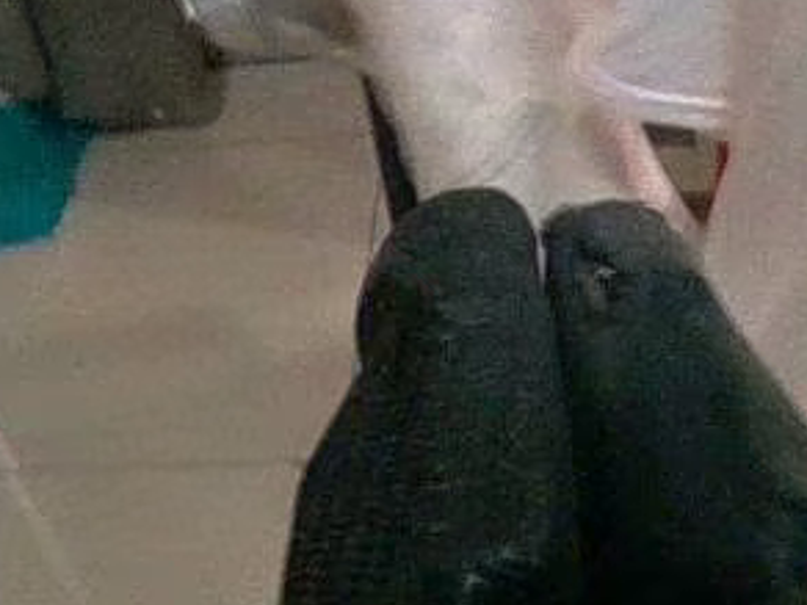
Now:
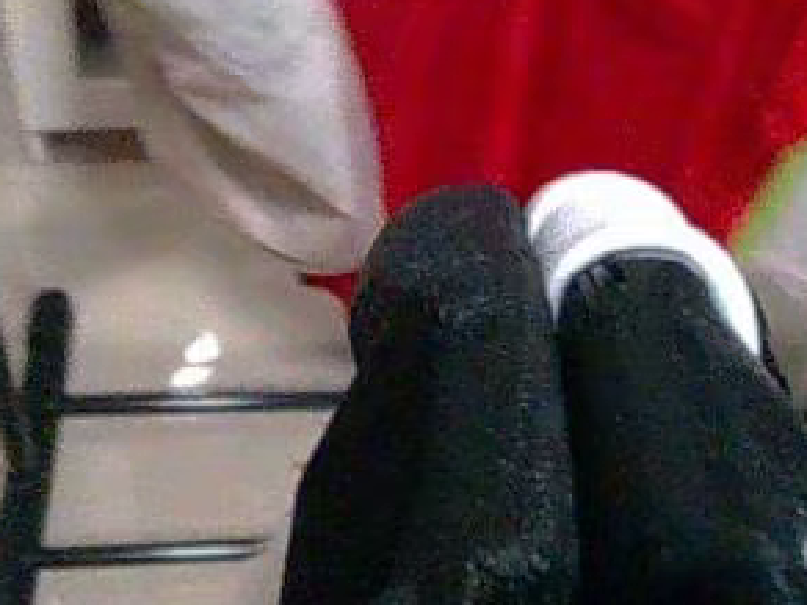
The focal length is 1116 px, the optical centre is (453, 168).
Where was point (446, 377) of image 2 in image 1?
on the gripper
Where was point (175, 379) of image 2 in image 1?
hidden
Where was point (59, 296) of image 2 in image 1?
hidden
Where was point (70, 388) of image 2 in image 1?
hidden
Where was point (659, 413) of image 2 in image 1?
on the gripper
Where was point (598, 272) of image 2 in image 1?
on the gripper
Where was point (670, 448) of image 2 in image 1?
on the gripper
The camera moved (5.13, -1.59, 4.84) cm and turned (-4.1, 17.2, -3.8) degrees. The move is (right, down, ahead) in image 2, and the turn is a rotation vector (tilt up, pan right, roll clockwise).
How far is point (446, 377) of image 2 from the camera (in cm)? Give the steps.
Match in image 1: it moves with the camera, so can't triangulate
Estimated depth ≈ 6.8 cm
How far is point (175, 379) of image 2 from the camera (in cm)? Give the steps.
Match in image 1: hidden, so can't triangulate
Estimated depth ≈ 99.1 cm
